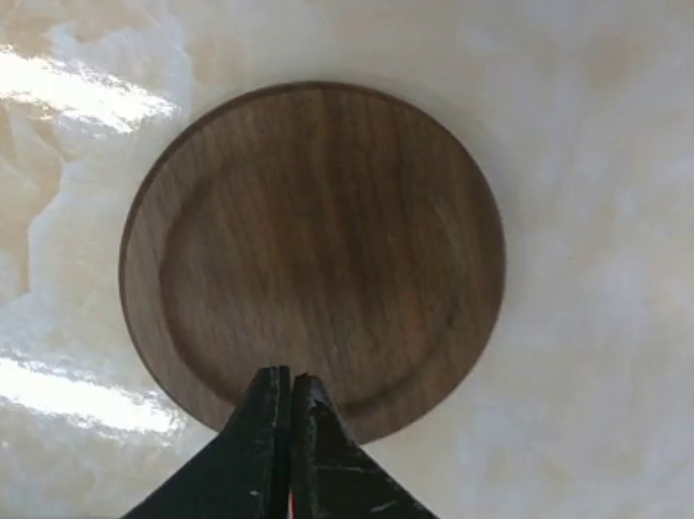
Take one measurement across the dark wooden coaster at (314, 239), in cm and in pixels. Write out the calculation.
True size ≈ 8.9 cm
Opposite edges: (124, 241), (505, 277)
Size in pixels = √((505 - 124)² + (277 - 241)²) = 383 px
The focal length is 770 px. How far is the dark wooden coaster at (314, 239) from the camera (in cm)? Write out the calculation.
Distance = focal length · true size / size in pixels = 770 · 8.9 / 383 = 17.9 cm
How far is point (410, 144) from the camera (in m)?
0.168
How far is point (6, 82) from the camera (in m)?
0.165
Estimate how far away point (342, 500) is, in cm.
8.3
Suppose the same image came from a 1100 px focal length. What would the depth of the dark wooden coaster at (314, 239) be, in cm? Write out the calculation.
Distance = focal length · true size / size in pixels = 1100 · 8.9 / 383 = 25.6 cm
